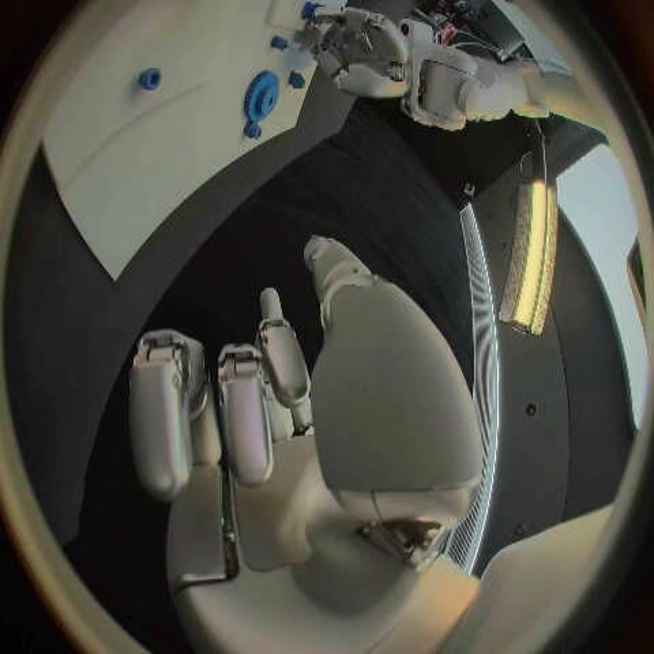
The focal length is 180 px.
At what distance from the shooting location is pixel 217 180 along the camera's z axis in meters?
0.222

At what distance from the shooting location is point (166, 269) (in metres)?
0.214

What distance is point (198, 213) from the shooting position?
225 millimetres

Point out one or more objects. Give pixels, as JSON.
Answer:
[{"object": "empty palm", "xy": [282, 517]}]

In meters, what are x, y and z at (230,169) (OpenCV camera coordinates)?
(-0.149, -0.207, 0.237)

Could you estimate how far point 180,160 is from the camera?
0.429ft

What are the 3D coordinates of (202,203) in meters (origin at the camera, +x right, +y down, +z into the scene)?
(-0.183, -0.152, 0.222)

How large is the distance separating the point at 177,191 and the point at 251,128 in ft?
0.409

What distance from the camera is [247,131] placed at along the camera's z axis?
19.3 centimetres

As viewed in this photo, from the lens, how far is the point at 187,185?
0.164 meters

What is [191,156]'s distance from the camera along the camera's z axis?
141 mm

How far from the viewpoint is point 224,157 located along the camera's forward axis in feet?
0.637
